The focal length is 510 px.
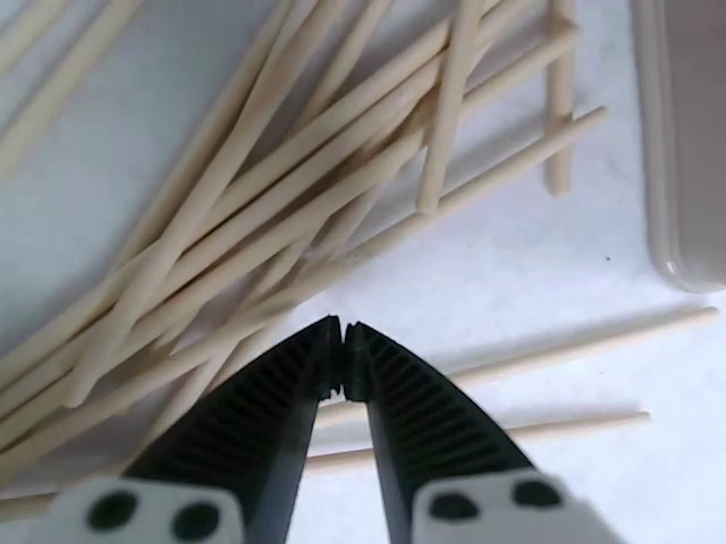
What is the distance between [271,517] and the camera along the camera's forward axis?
0.084m

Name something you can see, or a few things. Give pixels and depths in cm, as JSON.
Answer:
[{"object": "basket", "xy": [681, 135], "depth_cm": 14.2}, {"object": "table", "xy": [545, 283], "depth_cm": 15.3}]

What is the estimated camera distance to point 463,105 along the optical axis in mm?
137

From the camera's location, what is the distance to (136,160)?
0.127m

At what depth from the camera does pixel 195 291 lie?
12.9 centimetres

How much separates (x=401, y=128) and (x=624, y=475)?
0.134m

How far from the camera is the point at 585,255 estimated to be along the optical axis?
6.04 inches

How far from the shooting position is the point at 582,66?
144mm

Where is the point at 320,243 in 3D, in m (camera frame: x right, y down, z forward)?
(-0.014, -0.008, 0.136)

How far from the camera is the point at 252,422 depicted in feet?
0.312

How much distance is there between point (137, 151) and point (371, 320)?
7.4cm

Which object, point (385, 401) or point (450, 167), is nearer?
point (385, 401)

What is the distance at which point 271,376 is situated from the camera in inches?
4.31

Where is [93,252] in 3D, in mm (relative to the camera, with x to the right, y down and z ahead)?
(-70, -5, 128)

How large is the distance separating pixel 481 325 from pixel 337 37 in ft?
0.289

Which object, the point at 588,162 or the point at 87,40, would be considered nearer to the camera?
the point at 87,40

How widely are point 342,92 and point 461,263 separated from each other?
5.7cm
